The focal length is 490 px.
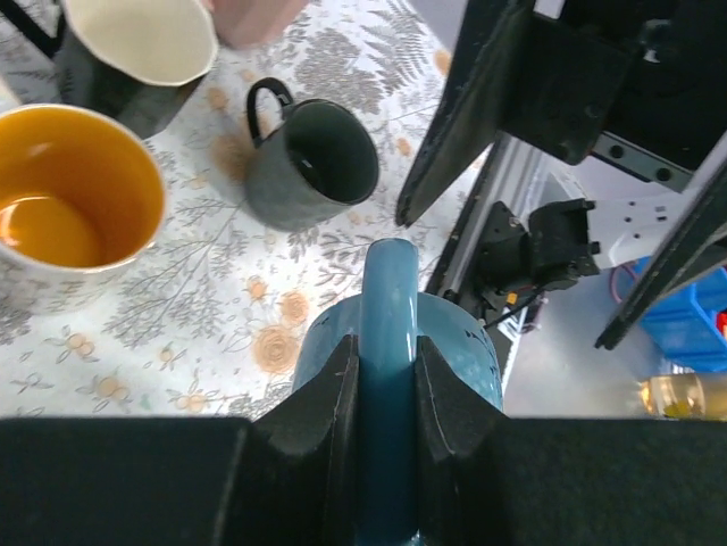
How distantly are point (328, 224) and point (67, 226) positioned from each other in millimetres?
218

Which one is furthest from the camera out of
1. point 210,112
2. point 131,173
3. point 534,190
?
point 534,190

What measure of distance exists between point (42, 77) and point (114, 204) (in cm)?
12.9

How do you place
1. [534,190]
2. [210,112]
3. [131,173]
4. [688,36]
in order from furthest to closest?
[534,190], [210,112], [131,173], [688,36]

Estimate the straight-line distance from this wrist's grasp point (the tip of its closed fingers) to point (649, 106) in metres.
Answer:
0.131

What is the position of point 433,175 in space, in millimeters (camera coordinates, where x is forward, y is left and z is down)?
(166, -24, -33)

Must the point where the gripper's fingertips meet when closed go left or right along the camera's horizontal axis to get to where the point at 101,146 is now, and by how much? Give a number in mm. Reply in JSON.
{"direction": "left", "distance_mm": 151}

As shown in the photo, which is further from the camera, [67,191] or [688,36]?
[67,191]

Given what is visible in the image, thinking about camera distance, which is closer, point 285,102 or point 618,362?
point 285,102

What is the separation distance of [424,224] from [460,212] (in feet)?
0.236

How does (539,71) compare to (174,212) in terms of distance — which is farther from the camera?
(174,212)

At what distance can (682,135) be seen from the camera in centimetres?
17.3

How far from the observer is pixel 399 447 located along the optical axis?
4.31 inches

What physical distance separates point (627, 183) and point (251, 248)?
0.675 m

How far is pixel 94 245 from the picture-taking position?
34.9 centimetres

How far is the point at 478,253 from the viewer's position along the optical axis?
594 mm

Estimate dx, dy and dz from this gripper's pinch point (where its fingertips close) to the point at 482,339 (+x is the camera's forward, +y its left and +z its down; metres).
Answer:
(0.031, -0.036, 0.004)

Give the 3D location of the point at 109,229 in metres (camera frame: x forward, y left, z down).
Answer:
(0.339, 0.170, -0.029)

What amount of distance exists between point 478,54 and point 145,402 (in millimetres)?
317

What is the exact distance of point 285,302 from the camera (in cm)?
43.6

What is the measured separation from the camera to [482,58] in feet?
0.507

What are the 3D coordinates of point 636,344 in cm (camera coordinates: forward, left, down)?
(81.4, -47.7, 12.4)

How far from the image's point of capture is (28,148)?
0.268m

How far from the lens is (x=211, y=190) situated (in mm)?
419

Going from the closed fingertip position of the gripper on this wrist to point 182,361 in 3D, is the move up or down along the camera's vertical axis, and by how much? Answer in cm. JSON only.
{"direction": "down", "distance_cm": 4.5}

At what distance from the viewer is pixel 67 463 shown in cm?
3.3

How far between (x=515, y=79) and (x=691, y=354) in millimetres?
863
